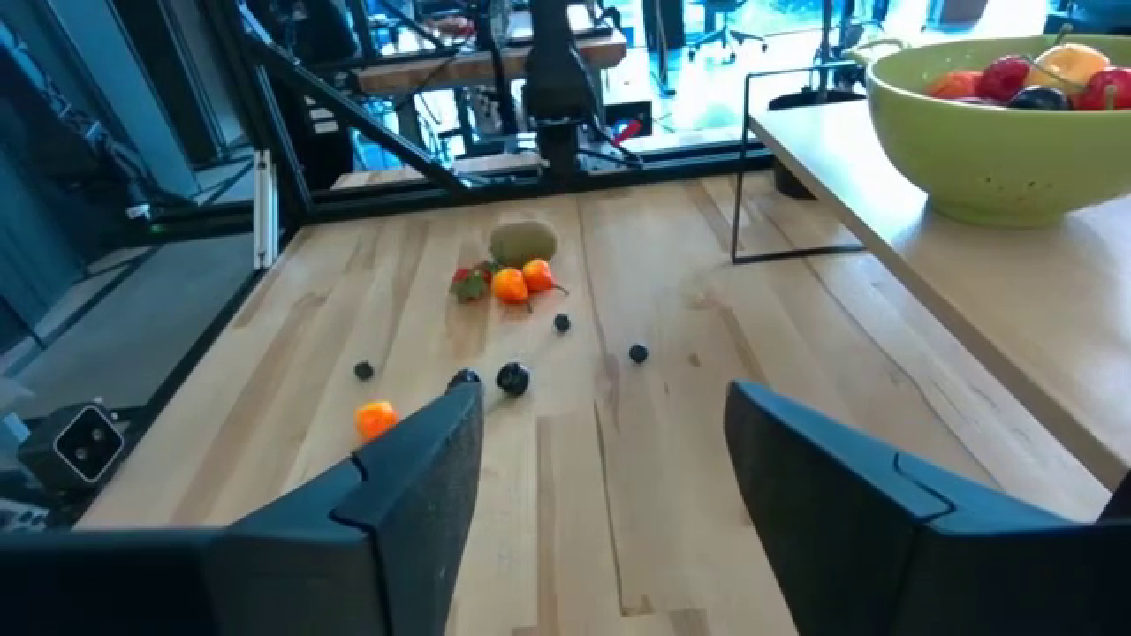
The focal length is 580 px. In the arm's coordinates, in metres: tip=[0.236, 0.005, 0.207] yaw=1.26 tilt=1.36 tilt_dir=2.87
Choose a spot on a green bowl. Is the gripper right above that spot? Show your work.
Green bowl: at (990, 151)
Spot straight below the gripper: below the picture
Error right in the picture ≈ 0.171 m
Error up in the picture ≈ 0.166 m
Picture right, in the arm's axes = (cos(yaw), sin(yaw)) = (cos(1.26), sin(1.26)) = (0.306, 0.952)
Picture up, in the arm's axes = (-sin(yaw), cos(yaw)) = (-0.952, 0.306)
Move = error right * picture right + error up * picture up = 0.171 * (0.306, 0.952) + 0.166 * (-0.952, 0.306) = (-0.106, 0.214) m
Target = tip + move = (0.236, 0.005) + (-0.106, 0.214) = (0.130, 0.219) m
Distance to move = sqrt((-0.106)^2 + 0.214^2) = 0.239 m
Lined up (within 0.02 m)? 0.239 >= 0.02, so no
